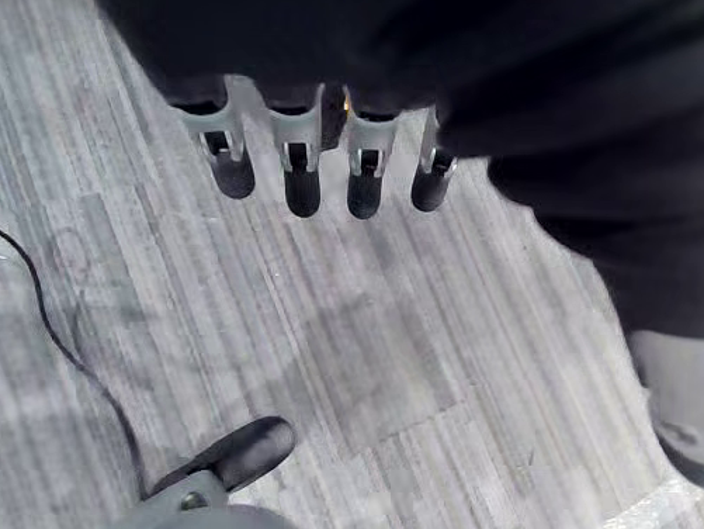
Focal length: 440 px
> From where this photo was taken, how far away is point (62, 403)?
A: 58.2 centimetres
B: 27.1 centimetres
A
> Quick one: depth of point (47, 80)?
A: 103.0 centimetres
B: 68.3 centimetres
B
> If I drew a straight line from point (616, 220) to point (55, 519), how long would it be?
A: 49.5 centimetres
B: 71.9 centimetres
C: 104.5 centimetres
B
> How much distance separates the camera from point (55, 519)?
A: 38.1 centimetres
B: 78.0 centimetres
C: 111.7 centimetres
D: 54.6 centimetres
D
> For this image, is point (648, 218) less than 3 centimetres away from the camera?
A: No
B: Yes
A
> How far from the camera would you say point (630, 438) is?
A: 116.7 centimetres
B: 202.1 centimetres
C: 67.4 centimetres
C
